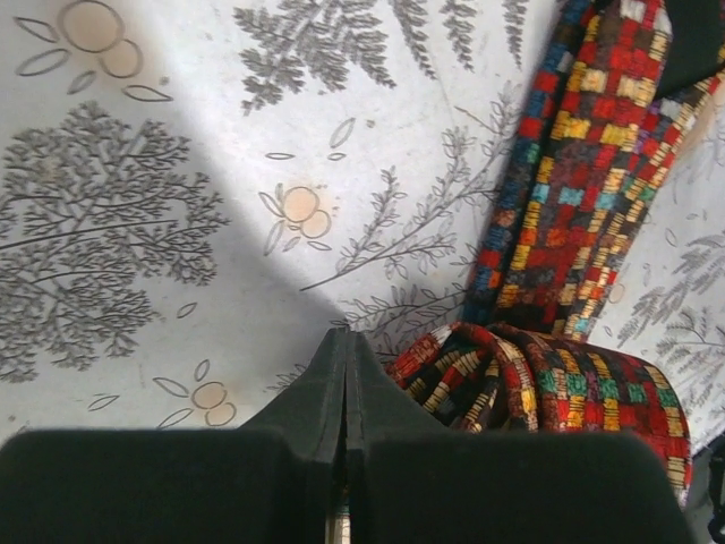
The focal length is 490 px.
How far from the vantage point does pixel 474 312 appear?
170mm

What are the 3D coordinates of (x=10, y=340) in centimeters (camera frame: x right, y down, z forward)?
(-8.2, 1.6, 11.1)

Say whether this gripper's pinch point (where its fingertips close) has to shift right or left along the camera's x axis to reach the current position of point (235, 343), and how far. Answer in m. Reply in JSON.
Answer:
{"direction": "left", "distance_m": 0.032}

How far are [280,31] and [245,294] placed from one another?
6.7 centimetres

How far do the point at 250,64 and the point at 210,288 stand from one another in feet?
0.186

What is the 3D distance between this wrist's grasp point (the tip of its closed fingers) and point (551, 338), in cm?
6.4

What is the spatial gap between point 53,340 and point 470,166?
12.4 cm

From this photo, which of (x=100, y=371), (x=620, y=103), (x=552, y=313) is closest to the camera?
(x=100, y=371)

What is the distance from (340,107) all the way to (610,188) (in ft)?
0.311

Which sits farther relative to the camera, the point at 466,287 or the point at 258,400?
the point at 466,287

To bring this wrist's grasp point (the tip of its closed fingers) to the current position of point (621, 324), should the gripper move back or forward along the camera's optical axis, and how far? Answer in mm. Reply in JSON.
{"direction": "forward", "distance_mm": 69}

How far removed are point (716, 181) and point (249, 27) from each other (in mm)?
206

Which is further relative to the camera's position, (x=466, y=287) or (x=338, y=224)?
(x=466, y=287)

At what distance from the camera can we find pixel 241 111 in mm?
116

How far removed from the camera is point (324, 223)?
0.447 ft

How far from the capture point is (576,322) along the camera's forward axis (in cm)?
19.0

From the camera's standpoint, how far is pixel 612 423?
0.460 feet

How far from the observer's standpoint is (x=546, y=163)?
0.152 meters

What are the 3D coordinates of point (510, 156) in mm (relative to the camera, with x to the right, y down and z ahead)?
(47, -37, 156)

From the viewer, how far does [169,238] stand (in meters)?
0.119

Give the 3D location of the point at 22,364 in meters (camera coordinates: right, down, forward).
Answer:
(-0.082, 0.022, 0.114)

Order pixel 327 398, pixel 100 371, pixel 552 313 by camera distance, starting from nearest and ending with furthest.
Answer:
pixel 327 398 < pixel 100 371 < pixel 552 313

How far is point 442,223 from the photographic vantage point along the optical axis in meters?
0.154

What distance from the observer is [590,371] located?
0.145 metres

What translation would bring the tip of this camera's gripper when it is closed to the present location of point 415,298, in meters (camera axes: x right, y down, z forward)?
(0.021, -0.012, 0.011)

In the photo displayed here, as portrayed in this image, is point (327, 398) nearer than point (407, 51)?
Yes

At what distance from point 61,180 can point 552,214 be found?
0.138m
